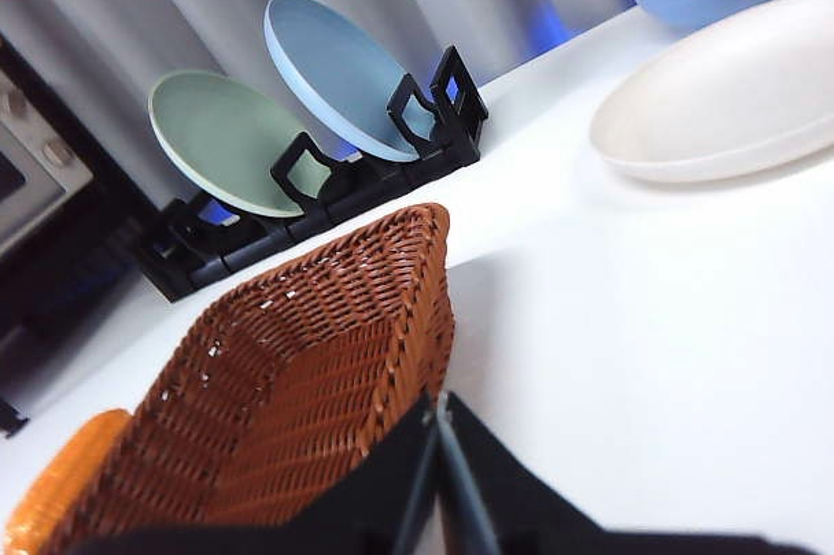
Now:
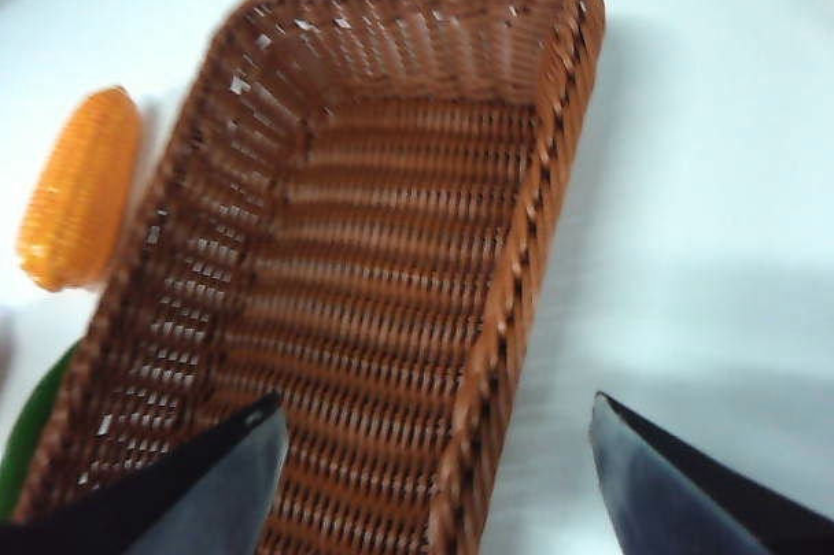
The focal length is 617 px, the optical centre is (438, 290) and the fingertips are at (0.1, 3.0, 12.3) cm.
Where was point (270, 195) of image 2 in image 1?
[235, 426]
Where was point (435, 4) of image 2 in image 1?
[349, 256]
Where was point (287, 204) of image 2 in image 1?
[249, 429]
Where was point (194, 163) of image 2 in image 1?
[170, 400]
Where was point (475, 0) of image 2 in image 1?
[373, 244]
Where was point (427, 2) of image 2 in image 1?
[343, 256]
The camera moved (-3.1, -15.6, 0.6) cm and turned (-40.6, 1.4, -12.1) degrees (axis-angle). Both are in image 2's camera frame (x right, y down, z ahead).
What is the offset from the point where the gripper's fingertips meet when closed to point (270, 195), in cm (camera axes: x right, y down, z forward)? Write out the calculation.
Same point in image 1: (235, 426)
Lens distortion: small
With the camera's turn undone = (235, 426) rotated by (40.6, -1.4, 12.1) degrees = (213, -97)
Disparity in y = -97 - 195 = -292 px
Pixels from centre = -97 - 290 = -387 px
Depth = (focal length · move down - pixels from centre · move ahead) / disparity = (617 · (-15.6) - (-387) · 0.6) / (-292) = (-9625.2 - (-232.2)) / (-292) = -9393 / (-292) = 32.2 cm
Right of the camera = (x - centre x) · depth / focal length = (270 - 438) · 32.2 / 617 = -8.8 cm
Down from the camera = (y - centre y) · depth / focal length = (195 - 290) · 32.2 / 617 = -5.0 cm
Offset = (right, down, depth) - fingertips = (-8.8, -5.0, 32.2) - (0.1, 3.0, 12.3) = (-8.9, -8.0, 19.9) cm
Between the fingers? no
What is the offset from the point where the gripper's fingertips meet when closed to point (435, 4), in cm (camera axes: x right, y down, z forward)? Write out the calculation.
Same point in image 1: (349, 256)
Lens distortion: small
With the camera's turn undone = (349, 256) rotated by (40.6, -1.4, 12.1) degrees = (368, -331)
Disparity in y = -331 - 4 = -335 px
Pixels from centre = -331 - 290 = -621 px
Depth = (focal length · move down - pixels from centre · move ahead) / disparity = (617 · (-15.6) - (-621) · 0.6) / (-335) = (-9625.2 - (-372.6)) / (-335) = -9252.6 / (-335) = 27.6 cm
Right of the camera = (x - centre x) · depth / focal length = (435 - 438) · 27.6 / 617 = -0.1 cm
Down from the camera = (y - centre y) · depth / focal length = (4 - 290) · 27.6 / 617 = -12.8 cm
Offset = (right, down, depth) - fingertips = (-0.1, -12.8, 27.6) - (0.1, 3.0, 12.3) = (-0.2, -15.8, 15.3) cm
Between the fingers? no
